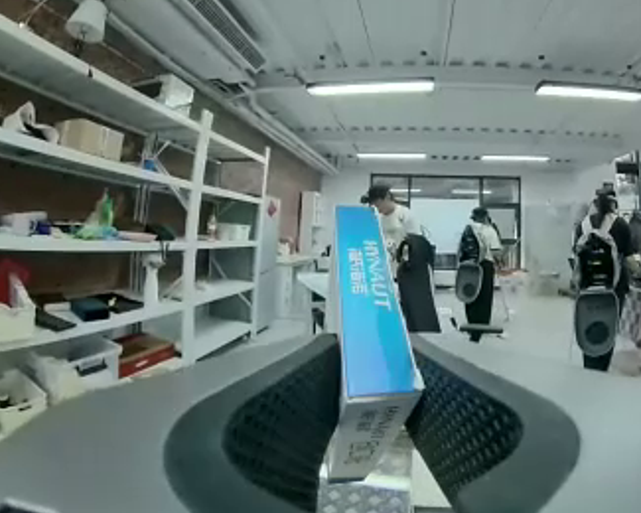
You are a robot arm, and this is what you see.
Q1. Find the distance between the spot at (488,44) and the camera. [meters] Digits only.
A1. 1.844

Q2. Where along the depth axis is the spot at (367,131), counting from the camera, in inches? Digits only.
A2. 170.6

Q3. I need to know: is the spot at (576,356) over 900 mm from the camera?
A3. Yes.

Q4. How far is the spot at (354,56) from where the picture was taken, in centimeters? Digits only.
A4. 236.8

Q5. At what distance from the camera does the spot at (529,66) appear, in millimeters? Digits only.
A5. 2007

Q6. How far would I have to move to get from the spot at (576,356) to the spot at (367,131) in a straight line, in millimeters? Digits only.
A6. 4037

